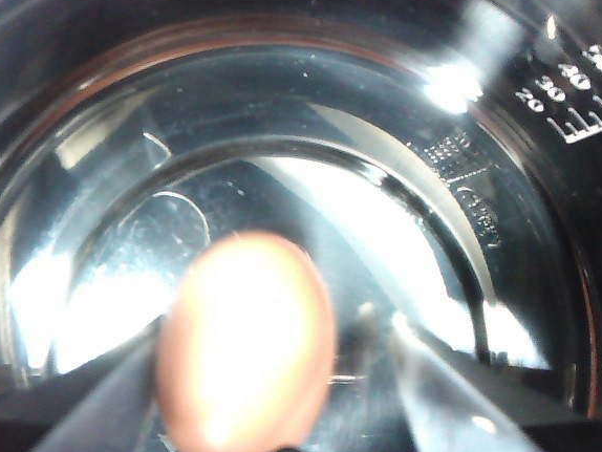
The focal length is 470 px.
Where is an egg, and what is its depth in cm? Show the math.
Pixel: (245, 348)
Edge pixels: (158, 338), (330, 372)
Span in pixels = √((330 - 158)² + (372 - 338)²) = 175 px
Real span ≈ 4.0 cm
Distance from the camera = focal length · real span / span in pixels = 470 · 4.0 / 175 = 10.7 cm
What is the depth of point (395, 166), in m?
0.146
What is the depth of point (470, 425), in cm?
8.3
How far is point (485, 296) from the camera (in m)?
0.152
